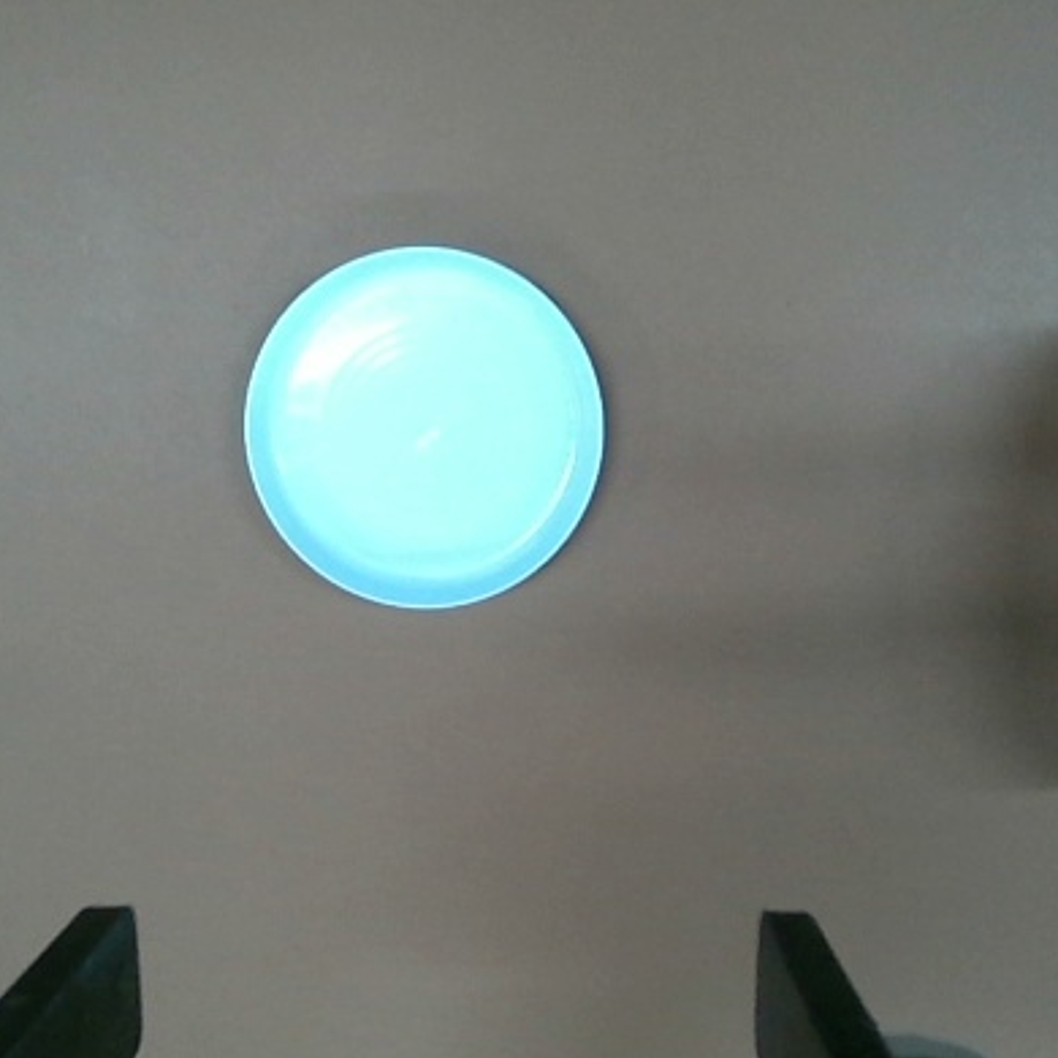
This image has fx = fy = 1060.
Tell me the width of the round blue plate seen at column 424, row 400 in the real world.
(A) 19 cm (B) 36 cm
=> A
